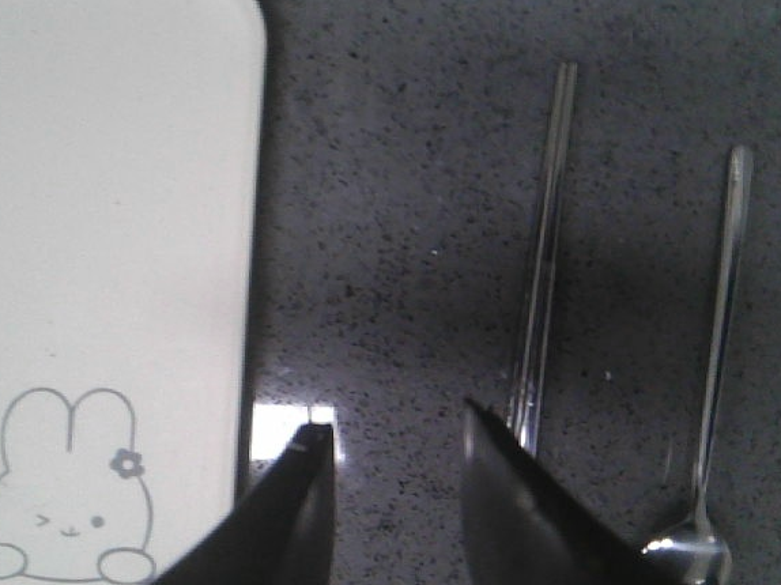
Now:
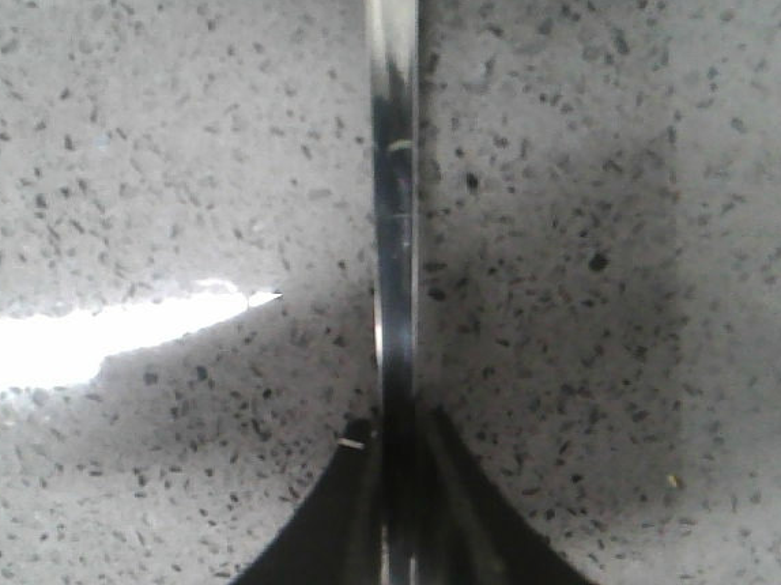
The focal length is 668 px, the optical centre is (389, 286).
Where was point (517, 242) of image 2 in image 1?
[767, 338]
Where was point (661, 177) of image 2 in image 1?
out of view
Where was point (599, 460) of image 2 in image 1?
out of view
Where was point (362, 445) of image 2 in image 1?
on the gripper
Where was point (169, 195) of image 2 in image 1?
[613, 291]
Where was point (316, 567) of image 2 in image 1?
on the gripper
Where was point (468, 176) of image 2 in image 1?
[748, 304]
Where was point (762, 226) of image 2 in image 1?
out of view
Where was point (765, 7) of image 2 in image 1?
out of view
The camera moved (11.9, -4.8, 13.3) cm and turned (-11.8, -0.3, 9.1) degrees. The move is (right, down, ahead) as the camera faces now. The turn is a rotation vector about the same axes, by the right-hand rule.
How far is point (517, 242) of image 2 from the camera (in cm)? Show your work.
Match in image 1: (767, 338)
Lens distortion: small
Without the rotation = (767, 338) rotated by (11.8, 0.3, -9.1) degrees = (770, 138)
Parallax in x = 770 - 517 = 253 px
Pixels from centre = 770 - 389 = 381 px
Depth = (focal length × move right - pixels from centre × move ahead) / parallax = (668 × 11.9 - 381 × 13.3) / 253 = (7949.2 - 5067.3) / 253 = 2881.9 / 253 = 11.4 cm
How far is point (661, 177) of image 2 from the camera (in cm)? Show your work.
Match in image 1: out of view, so can't triangulate
Estimated depth ≈ 11.8 cm
